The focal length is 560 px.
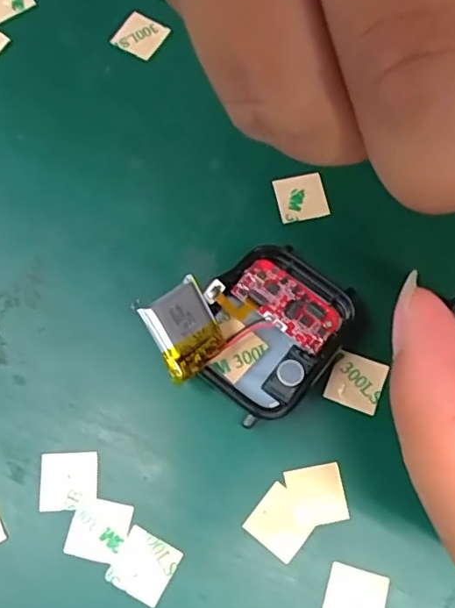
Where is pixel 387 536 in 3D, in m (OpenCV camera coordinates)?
(0.043, 0.062, 0.147)

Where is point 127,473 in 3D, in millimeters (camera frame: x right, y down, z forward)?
(-28, 47, 155)

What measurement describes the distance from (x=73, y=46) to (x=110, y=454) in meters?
0.14

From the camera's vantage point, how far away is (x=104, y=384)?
0.534 feet

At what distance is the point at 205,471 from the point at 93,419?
35 mm

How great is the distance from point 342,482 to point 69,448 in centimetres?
7.6

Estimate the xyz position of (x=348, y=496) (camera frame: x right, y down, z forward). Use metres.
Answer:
(0.033, 0.052, 0.151)

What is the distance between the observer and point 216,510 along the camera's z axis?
0.15 m

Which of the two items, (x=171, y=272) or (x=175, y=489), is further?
(x=171, y=272)

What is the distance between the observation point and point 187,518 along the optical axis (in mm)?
150

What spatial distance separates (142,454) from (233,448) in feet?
0.08

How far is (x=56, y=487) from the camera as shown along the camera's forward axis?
15.3cm

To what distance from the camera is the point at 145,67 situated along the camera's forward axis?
19.6 cm

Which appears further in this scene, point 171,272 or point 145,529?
point 171,272

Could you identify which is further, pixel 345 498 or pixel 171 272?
pixel 171 272

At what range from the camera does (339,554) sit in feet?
0.48

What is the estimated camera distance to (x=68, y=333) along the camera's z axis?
0.17 m

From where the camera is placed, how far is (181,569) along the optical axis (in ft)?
0.48

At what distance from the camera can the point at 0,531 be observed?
149 millimetres

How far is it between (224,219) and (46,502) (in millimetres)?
97

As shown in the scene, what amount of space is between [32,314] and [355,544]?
112 mm
